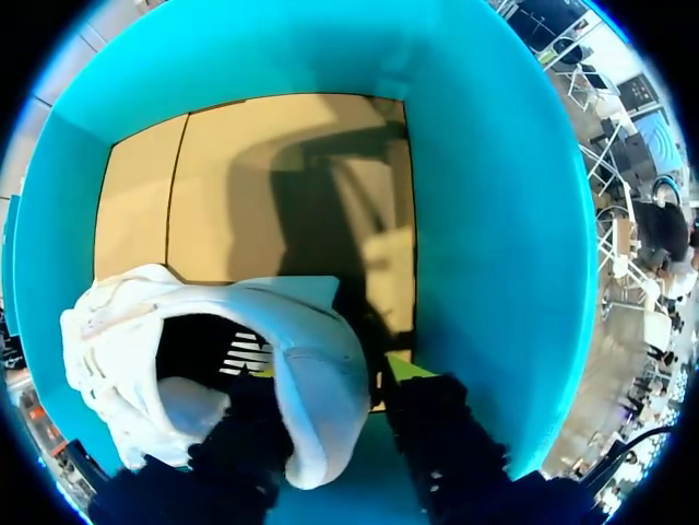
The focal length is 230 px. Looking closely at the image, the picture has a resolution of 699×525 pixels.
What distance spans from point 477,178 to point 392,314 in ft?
0.372

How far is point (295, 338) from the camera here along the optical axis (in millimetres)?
74

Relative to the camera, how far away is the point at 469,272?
9.9 centimetres

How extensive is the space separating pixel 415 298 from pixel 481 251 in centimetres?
8.6

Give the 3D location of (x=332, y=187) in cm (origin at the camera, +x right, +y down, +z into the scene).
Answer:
(-1.1, -6.0, 16.5)

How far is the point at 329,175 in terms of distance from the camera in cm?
16.5

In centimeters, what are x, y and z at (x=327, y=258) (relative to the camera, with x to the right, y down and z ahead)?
(-1.4, -0.7, 16.5)

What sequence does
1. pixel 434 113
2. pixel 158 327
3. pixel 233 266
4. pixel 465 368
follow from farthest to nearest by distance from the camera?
pixel 233 266 > pixel 434 113 > pixel 465 368 > pixel 158 327

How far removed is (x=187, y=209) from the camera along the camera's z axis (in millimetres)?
157

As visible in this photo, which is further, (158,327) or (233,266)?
(233,266)

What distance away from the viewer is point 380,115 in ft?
0.549

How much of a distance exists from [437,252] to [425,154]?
7.0cm

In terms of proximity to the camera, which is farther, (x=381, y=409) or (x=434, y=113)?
(x=381, y=409)

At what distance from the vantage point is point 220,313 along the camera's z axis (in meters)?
0.074

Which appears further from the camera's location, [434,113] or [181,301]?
[434,113]

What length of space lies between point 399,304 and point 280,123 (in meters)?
0.178

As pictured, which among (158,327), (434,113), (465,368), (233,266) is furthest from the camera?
(233,266)

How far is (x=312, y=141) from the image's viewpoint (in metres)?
0.164

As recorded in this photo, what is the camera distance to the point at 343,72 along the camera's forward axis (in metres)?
0.137

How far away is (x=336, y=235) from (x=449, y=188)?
0.085m

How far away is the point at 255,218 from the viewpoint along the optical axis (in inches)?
6.36

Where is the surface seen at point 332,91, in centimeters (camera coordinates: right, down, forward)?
(-1.3, -15.6, 16.0)

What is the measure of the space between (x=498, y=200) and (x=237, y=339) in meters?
0.148
